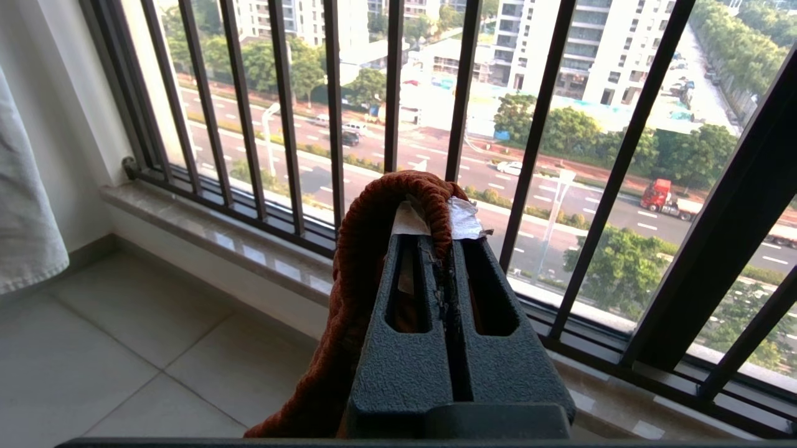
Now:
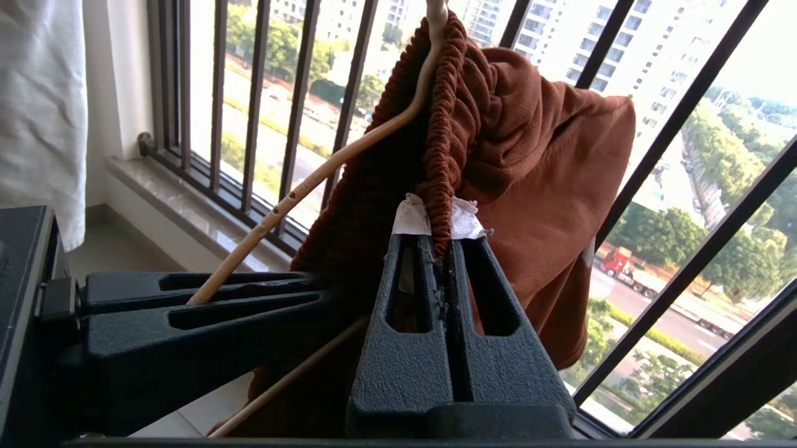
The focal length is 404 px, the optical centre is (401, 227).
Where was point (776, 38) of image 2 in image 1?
out of view
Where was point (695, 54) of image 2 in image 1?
out of view
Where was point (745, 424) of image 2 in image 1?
out of view
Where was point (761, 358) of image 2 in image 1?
out of view
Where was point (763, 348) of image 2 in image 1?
out of view
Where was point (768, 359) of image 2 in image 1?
out of view
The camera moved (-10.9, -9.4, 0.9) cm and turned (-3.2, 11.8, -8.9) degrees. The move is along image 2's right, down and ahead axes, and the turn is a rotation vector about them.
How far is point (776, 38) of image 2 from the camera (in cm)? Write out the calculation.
Match in image 1: out of view, so can't triangulate
Estimated depth ≈ 42.4 cm
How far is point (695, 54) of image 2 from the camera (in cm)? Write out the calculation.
Match in image 1: out of view, so can't triangulate
Estimated depth ≈ 46.0 cm
